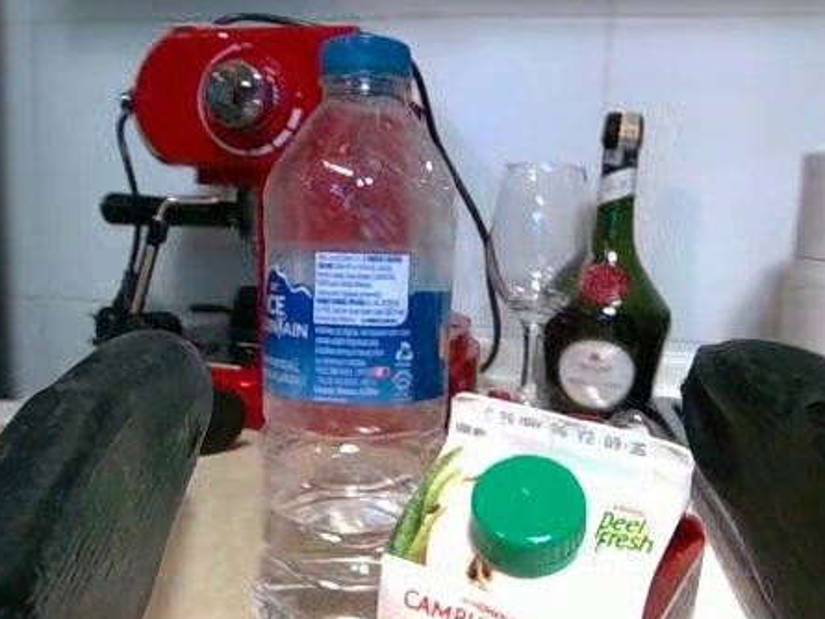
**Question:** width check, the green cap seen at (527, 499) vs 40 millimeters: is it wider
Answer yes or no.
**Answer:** no

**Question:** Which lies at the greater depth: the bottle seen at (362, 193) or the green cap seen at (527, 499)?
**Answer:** the bottle

